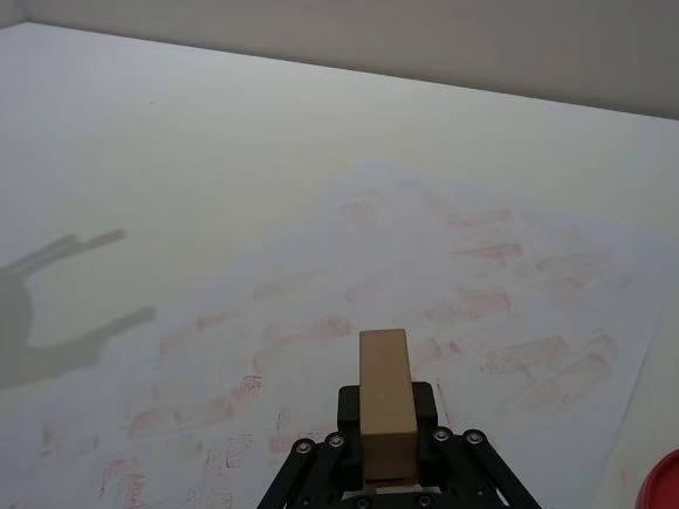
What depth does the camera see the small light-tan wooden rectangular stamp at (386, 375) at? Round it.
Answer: 6 in.
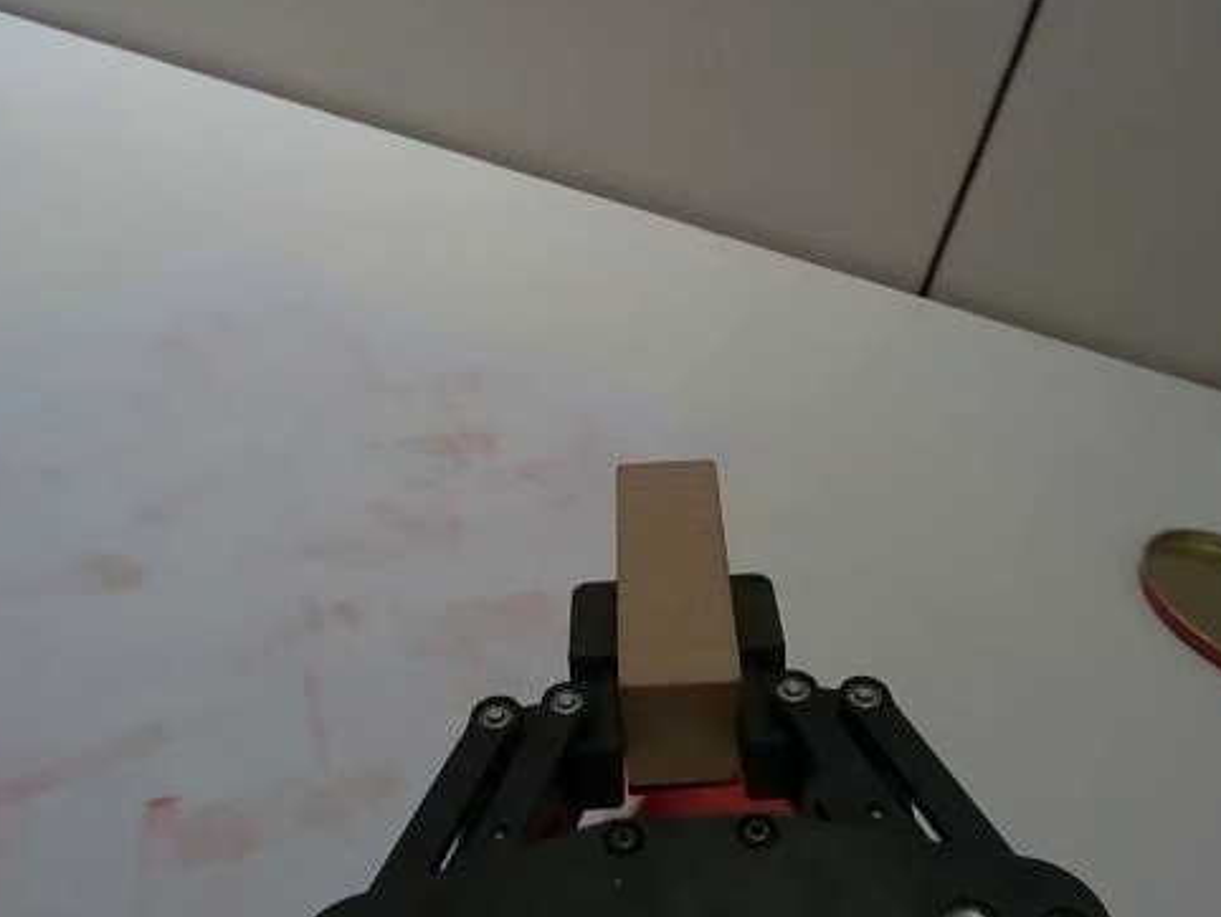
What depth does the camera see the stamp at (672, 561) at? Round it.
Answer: 6 in.
